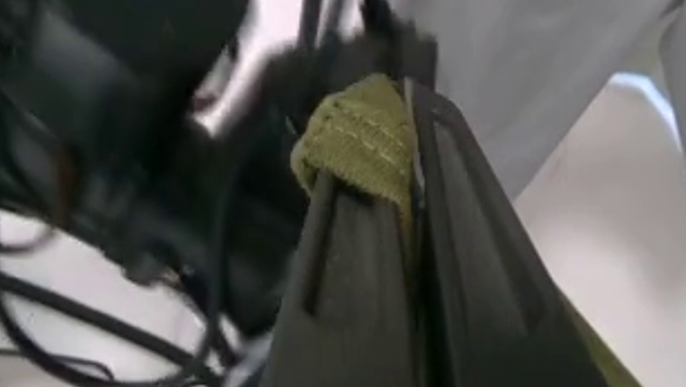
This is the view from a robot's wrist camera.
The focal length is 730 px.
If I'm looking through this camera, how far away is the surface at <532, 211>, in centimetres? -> ~114.5 centimetres
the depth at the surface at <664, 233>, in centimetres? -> ~115.4 centimetres
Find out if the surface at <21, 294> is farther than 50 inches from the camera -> No
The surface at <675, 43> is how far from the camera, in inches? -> ~24.1 inches
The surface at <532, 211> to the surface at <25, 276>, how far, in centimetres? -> ~74.4 centimetres
